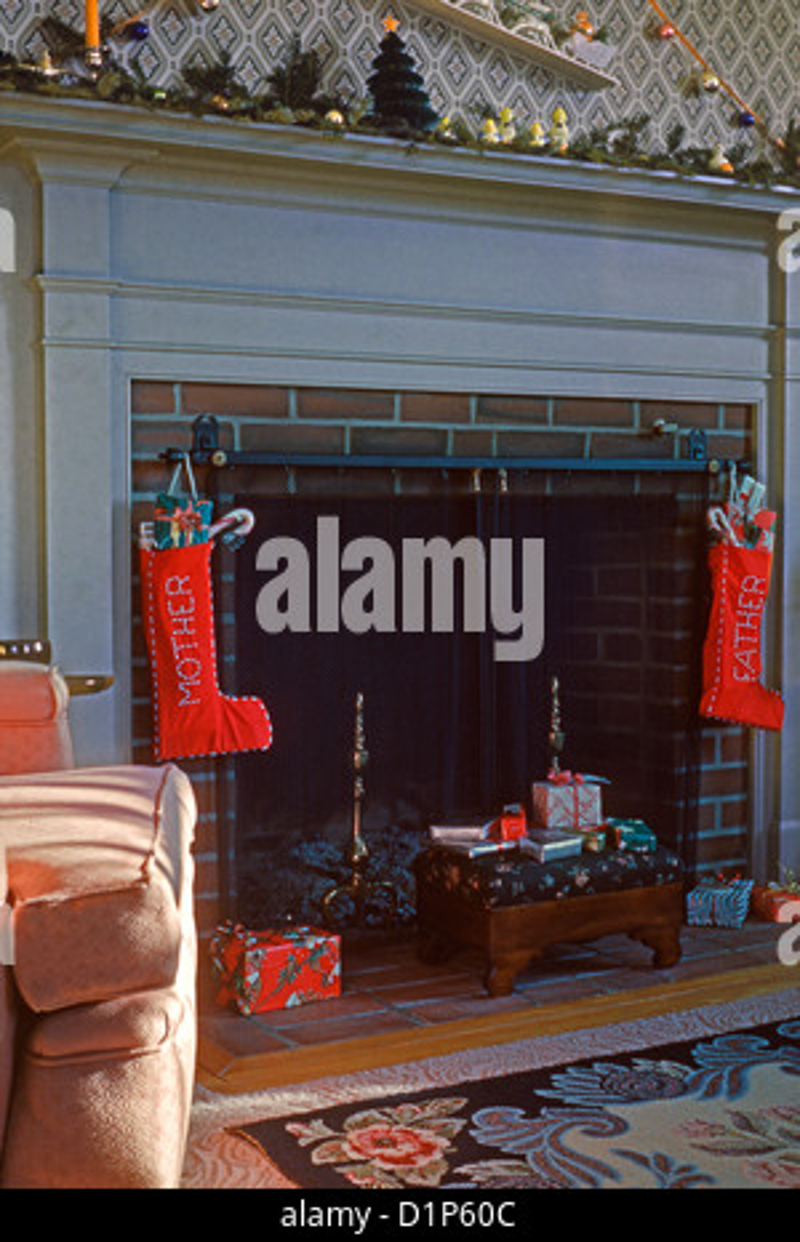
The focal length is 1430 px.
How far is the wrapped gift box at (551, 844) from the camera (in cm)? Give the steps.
Endpoints: (520, 845), (582, 848)
Physical size ≈ 16.2 cm
Size in the image = √((582 - 520)² + (848 - 845)²) = 62 px
Depth = focal length · physical size / size in the image = 1430 · 16.2 / 62 = 373.6 cm
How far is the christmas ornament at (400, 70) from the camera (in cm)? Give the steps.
Endpoints: (386, 18), (431, 132)
Physical size ≈ 32.2 cm
Size in the image = √((431 - 386)² + (132 - 18)²) = 123 px
Depth = focal length · physical size / size in the image = 1430 · 32.2 / 123 = 374.4 cm
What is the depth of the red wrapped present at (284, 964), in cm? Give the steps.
Endpoints: (213, 969), (341, 969)
Physical size ≈ 31.8 cm
Size in the image = 341 - 213 = 128 px
Depth = focal length · physical size / size in the image = 1430 · 31.8 / 128 = 355.3 cm
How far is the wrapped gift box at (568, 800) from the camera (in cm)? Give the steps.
Endpoints: (532, 803), (602, 803)
Physical size ≈ 19.2 cm
Size in the image = 602 - 532 = 70 px
Depth = focal length · physical size / size in the image = 1430 · 19.2 / 70 = 392.2 cm
